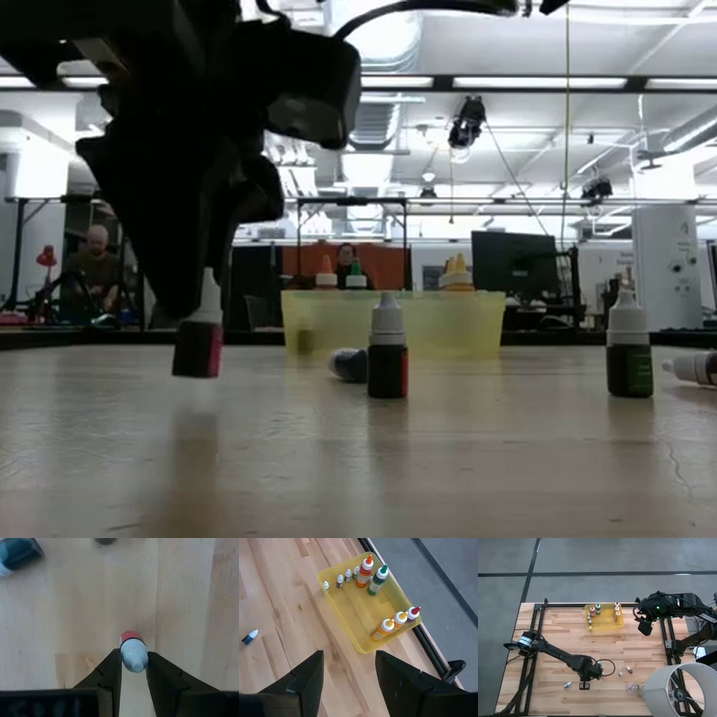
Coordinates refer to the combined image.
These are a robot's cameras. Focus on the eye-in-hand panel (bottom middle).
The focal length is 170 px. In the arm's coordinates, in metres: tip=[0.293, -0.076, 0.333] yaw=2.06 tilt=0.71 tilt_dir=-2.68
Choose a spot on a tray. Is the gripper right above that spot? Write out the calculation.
Tray: at (354, 616)
Spot straight below the gripper: (337, 683)
Error right in the image: about 0.051 m
Error up in the image: about 0.189 m
Image right, in the arm's axes = (cos(yaw), sin(yaw)) = (cos(2.06), sin(2.06)) = (-0.470, 0.883)
Image up, in the arm's axes = (-sin(yaw), cos(yaw)) = (-0.883, -0.470)
Move = error right * image right + error up * image up = 0.051 * (-0.470, 0.883) + 0.189 * (-0.883, -0.470) = (-0.191, -0.044) m
Goal = tip + move = (0.293, -0.076) + (-0.191, -0.044) = (0.102, -0.120) m
Distance to move = sqrt((-0.191)^2 + (-0.044)^2) = 0.196 m
Lined up (within 0.02 m)? 0.196 >= 0.02, so no
